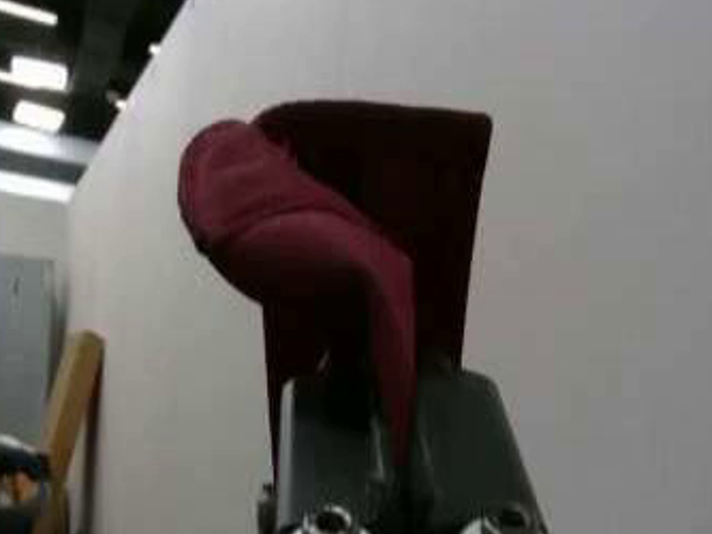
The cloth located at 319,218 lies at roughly 12.5 centimeters from the camera.
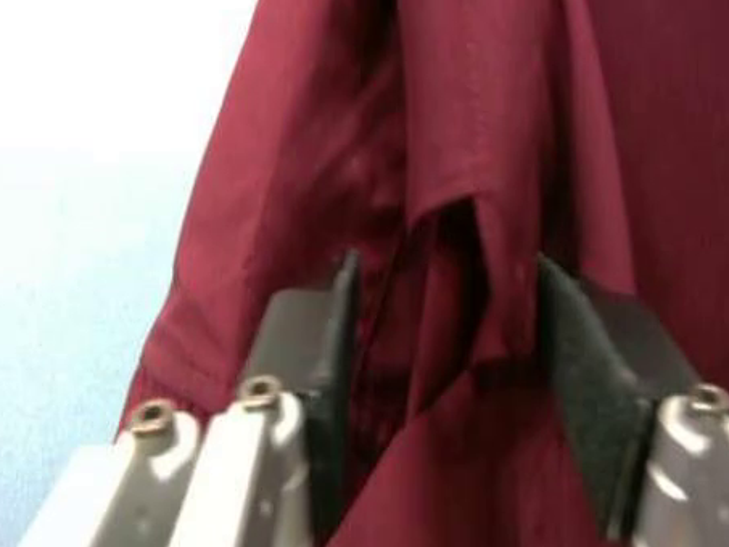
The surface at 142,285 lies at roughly 54.9 centimeters from the camera.
